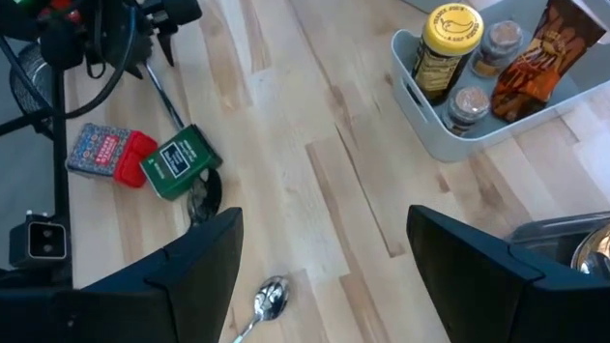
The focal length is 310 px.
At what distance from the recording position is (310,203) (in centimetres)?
35.9

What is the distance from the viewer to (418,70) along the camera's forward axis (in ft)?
1.071

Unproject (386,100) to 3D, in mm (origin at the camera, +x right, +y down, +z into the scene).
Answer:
(99, -88, 385)

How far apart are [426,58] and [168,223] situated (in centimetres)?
33.8

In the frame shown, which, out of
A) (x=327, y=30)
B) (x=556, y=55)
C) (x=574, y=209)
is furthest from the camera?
(x=327, y=30)

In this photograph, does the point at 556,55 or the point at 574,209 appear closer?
the point at 556,55

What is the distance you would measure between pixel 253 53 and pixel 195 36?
0.103 m

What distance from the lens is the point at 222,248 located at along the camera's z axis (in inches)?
3.32

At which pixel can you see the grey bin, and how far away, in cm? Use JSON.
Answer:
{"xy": [459, 143], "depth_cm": 28.6}

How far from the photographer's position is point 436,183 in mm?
344

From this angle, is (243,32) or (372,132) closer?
(372,132)

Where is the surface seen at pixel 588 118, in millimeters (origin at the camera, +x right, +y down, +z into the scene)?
(307, -58, 340)

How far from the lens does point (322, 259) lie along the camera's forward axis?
338 mm

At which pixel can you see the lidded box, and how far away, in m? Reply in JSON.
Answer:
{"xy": [575, 243], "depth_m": 0.301}

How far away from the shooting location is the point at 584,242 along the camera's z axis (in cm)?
27.7

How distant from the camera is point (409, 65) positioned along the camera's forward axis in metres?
0.355

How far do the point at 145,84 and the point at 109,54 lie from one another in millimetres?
126

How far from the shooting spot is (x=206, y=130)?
0.412 metres

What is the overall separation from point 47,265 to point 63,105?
0.798ft
